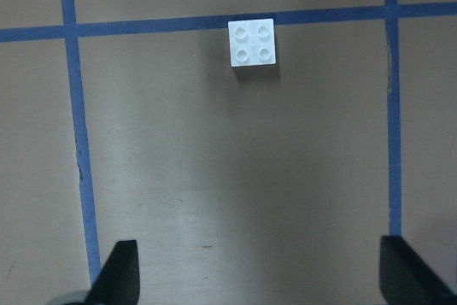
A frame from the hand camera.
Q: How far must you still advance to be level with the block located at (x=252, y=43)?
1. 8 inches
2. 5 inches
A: 2
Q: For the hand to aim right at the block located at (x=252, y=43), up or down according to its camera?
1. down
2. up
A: 2
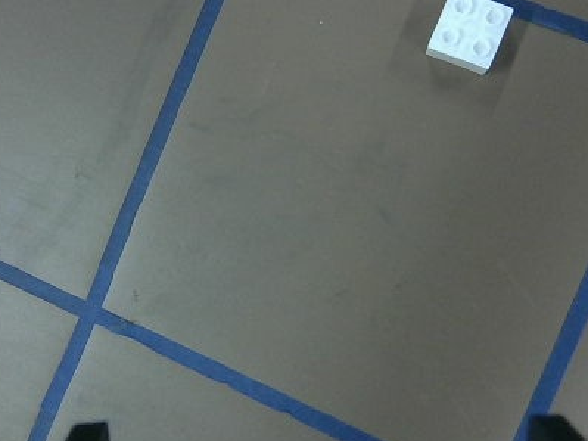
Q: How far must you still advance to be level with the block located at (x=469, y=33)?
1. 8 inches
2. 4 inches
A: 1
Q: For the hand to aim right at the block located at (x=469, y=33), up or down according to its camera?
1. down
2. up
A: 2
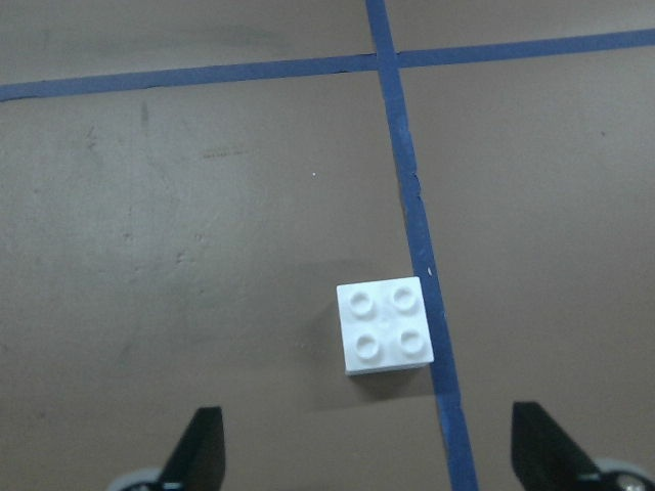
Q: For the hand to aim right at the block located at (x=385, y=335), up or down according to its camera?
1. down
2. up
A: 2
